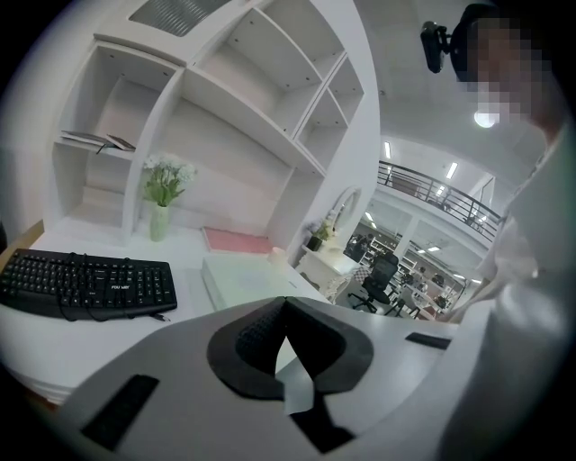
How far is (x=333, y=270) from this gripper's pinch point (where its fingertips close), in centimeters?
108.7

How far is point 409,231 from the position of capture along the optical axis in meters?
2.933

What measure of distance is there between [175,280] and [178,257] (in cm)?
10.0

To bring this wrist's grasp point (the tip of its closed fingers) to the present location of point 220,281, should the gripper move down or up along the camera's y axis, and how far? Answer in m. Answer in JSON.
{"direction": "down", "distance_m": 0.069}

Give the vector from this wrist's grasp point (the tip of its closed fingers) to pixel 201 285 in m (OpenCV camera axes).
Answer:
(-0.236, 0.094, 0.211)

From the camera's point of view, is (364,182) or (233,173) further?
(364,182)

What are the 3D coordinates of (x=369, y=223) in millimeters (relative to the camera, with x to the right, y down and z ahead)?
(2634, -245, 3850)

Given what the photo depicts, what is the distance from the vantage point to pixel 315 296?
1.781ft

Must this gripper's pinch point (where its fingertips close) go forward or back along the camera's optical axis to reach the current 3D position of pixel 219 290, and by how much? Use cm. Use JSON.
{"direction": "forward", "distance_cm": 16.7}

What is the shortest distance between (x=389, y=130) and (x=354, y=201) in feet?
11.500

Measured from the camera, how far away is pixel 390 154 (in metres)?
3.275

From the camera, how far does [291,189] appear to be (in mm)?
802

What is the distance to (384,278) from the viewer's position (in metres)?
2.116

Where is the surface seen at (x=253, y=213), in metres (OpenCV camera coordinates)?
(-0.186, -0.104, 0.778)

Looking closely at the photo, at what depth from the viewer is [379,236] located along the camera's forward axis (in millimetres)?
3618

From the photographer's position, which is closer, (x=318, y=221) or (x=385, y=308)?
(x=318, y=221)

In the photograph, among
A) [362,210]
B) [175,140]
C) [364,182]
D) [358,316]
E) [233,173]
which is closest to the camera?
[358,316]

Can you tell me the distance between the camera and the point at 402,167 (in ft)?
10.277

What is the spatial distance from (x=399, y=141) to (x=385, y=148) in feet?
1.562

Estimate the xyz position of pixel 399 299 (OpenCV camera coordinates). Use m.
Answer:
(1.944, 1.159, 1.774)

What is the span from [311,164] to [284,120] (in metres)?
0.223

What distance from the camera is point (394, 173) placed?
339.1 cm

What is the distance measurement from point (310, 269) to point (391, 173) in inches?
169.70

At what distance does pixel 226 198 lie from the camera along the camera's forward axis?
2.078 ft

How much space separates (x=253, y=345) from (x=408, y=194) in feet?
15.395

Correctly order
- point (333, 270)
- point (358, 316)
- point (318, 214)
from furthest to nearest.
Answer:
point (318, 214)
point (333, 270)
point (358, 316)

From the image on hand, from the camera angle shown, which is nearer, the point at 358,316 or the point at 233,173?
the point at 358,316
